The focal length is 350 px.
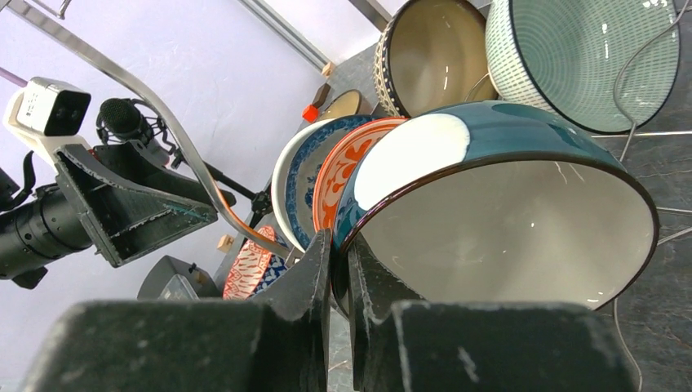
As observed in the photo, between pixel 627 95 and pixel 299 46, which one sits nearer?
pixel 627 95

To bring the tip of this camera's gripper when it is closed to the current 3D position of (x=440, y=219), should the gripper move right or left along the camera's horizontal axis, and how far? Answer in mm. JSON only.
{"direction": "right", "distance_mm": 47}

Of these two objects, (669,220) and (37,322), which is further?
(37,322)

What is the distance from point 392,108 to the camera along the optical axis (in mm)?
262

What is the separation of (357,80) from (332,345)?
663 mm

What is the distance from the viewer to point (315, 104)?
2.549ft

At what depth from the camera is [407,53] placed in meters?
0.282

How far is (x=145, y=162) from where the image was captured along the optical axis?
35.3 cm

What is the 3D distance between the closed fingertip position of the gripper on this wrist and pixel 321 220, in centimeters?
6.8

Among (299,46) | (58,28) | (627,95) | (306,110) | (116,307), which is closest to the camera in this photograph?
(116,307)

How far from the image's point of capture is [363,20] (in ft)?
2.405

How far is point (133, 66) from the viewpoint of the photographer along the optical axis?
712 mm

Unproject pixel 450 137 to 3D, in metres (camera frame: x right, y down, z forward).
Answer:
(0.033, -0.018, 0.108)

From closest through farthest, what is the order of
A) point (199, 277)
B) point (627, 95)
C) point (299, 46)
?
1. point (627, 95)
2. point (199, 277)
3. point (299, 46)

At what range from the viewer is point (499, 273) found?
173mm

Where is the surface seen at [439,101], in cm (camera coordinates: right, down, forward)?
(8.4, -8.4, 31.2)

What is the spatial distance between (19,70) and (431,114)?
0.813m

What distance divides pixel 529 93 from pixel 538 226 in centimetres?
6.4

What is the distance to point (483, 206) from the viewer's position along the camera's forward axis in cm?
16.5

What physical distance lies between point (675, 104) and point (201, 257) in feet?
2.596

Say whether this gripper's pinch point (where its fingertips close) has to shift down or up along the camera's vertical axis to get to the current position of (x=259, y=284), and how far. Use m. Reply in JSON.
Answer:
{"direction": "down", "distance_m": 0.085}

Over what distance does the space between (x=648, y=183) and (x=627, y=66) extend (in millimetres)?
69

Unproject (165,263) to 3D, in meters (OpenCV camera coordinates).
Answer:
(-0.316, 0.117, 0.619)

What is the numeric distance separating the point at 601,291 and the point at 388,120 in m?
0.145

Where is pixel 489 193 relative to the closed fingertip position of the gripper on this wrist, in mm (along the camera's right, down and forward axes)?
(68, -18, 11)

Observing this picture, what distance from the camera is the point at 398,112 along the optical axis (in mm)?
260

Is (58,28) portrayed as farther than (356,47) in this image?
No
